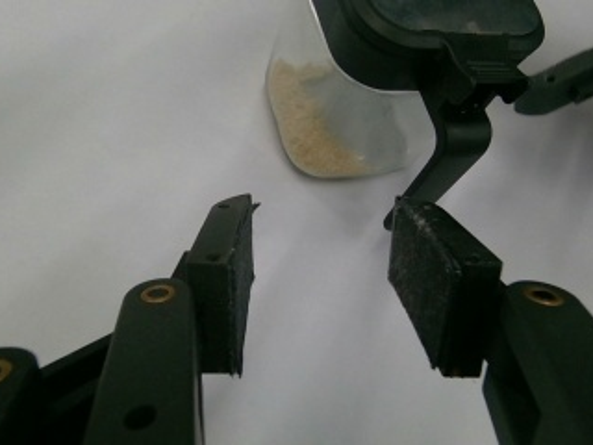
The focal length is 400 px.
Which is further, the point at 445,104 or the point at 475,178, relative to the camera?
the point at 475,178

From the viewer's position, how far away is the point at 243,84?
20.4 centimetres

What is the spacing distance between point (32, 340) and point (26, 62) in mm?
124

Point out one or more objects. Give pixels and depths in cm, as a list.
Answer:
- latch [451,154]: 13.3 cm

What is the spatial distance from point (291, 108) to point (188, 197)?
0.235 feet

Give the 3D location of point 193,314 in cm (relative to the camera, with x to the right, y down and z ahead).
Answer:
(-1.8, 1.6, 6.9)

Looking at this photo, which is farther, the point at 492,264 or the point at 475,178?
the point at 475,178

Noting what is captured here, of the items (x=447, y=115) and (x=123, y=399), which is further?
(x=447, y=115)

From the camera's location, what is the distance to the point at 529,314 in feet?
0.218

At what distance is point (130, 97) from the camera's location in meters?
0.184

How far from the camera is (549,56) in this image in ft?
0.939

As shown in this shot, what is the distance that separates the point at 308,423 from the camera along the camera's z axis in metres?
0.151

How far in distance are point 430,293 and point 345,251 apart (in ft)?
0.328

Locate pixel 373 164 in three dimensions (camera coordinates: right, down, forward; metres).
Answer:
(0.039, -0.030, 0.206)

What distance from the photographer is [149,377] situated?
0.053 m

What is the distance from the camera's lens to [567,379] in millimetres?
54

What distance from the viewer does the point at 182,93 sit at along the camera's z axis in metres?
0.192

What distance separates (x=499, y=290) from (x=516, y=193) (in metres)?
0.176
